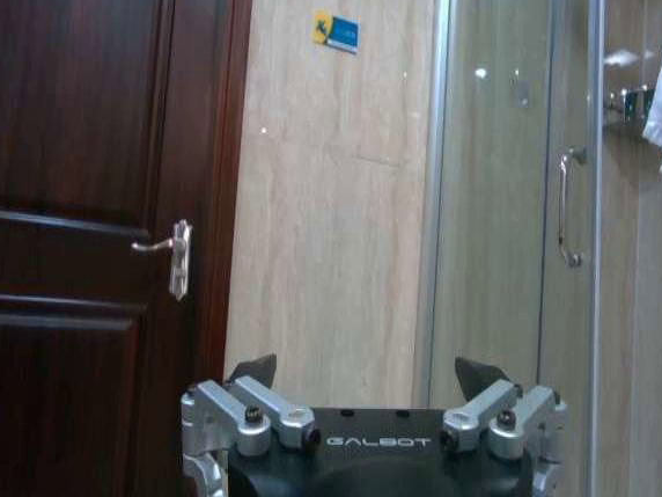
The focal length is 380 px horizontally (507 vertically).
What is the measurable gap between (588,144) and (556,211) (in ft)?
0.354

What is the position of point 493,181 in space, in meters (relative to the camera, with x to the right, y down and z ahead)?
(0.395, -0.122, 0.894)

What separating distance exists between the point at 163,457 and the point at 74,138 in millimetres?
624

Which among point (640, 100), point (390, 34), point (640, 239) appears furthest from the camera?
point (640, 239)

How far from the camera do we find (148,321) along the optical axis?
3.159 feet

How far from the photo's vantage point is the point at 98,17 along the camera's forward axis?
0.941m

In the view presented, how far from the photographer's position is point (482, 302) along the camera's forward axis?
885 mm

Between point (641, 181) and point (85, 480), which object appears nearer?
point (85, 480)

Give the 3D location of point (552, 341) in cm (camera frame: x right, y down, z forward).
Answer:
(40.8, 12.8, 67.4)

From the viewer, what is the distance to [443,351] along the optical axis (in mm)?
993

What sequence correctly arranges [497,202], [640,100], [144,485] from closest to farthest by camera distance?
[497,202] < [144,485] < [640,100]

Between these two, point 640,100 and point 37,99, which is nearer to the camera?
point 37,99

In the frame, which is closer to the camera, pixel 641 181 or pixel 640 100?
pixel 640 100

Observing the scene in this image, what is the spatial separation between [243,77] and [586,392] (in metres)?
0.869

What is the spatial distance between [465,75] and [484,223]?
1.176ft

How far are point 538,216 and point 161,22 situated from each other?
96.3 centimetres

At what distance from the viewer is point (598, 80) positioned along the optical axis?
2.111ft

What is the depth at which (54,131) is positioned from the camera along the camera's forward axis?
0.912m

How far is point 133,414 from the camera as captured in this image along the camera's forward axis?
95.2 centimetres

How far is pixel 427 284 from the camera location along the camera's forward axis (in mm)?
1037

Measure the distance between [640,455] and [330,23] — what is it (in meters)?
1.431

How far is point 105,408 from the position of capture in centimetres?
93.7

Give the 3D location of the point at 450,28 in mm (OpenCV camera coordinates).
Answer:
(350, -481, 1074)
